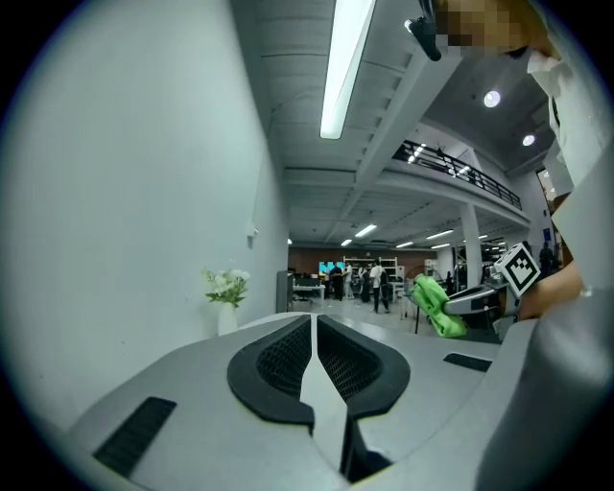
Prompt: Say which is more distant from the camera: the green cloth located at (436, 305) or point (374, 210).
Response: point (374, 210)

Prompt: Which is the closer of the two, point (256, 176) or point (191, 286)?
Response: point (191, 286)

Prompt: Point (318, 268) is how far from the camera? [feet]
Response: 15.6

